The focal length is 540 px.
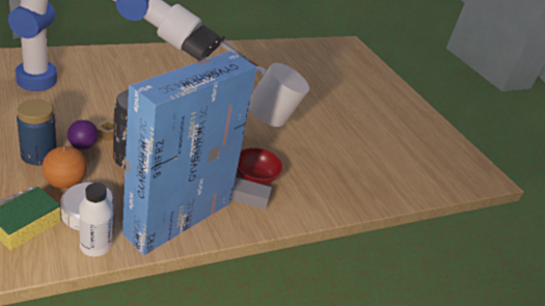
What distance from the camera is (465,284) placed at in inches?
80.88

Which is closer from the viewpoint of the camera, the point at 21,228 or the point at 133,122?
the point at 133,122

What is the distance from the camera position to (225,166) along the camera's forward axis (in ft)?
2.939

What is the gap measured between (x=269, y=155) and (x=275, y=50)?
50.3 centimetres

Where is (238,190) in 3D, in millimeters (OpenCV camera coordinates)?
(-62, 66, 974)

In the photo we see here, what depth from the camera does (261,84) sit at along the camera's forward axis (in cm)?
104.7

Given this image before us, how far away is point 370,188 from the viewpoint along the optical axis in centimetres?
109.2

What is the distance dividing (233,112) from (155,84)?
0.486 feet

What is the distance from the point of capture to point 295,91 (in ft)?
3.341

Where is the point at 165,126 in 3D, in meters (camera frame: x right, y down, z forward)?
(-0.143, -0.036, 0.716)

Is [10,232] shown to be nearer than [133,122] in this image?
No

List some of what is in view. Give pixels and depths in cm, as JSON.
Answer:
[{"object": "box", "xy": [184, 146], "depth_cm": 77.5}, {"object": "mug", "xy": [277, 93], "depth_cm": 102.3}, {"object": "bowl", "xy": [259, 166], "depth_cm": 107.2}, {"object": "sponge", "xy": [24, 217], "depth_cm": 81.5}]

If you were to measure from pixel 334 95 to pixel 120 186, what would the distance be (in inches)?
23.99

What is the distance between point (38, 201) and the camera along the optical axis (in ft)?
2.770

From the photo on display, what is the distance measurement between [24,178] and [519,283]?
185.5 centimetres

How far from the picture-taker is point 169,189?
0.806 m

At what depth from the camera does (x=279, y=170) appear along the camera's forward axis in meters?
1.043
